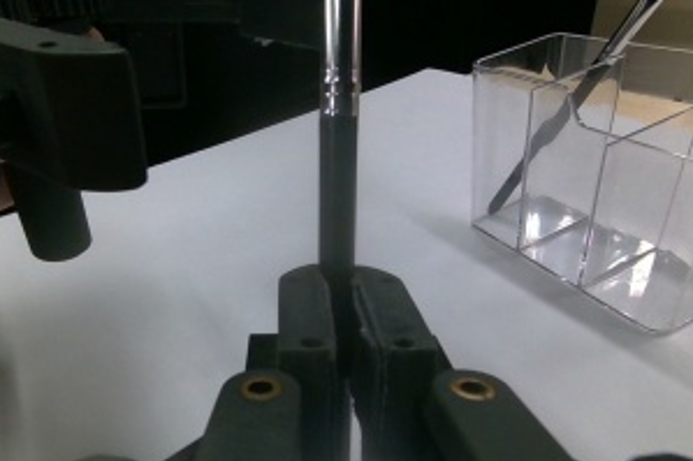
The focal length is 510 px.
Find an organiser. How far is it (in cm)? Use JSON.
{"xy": [629, 144], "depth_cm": 19.7}
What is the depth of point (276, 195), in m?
0.398
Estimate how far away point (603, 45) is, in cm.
24.9
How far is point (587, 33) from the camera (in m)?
1.216
